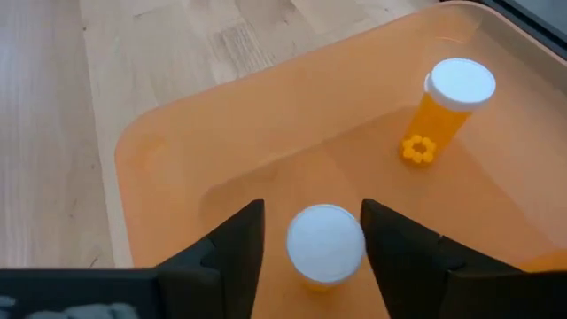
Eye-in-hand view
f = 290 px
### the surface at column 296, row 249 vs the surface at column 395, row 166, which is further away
the surface at column 395, row 166

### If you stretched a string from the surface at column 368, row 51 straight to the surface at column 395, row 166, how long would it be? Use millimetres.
about 69 mm

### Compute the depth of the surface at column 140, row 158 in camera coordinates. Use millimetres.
about 128 mm

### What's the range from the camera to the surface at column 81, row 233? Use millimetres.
about 168 mm

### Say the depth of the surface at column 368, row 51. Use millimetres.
about 145 mm

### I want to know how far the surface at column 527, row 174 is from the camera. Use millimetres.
about 162 mm

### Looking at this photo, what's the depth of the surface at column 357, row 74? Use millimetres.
about 155 mm

